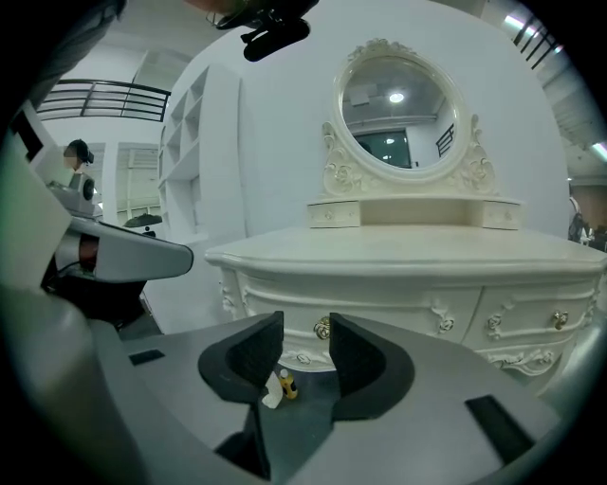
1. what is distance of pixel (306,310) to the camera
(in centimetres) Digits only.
17.8
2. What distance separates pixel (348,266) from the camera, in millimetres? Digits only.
140
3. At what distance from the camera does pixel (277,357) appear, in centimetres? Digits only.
9.0
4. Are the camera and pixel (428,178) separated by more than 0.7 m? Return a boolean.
false
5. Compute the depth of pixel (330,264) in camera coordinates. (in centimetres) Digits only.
14.8
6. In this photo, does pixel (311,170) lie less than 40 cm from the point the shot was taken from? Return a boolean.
false
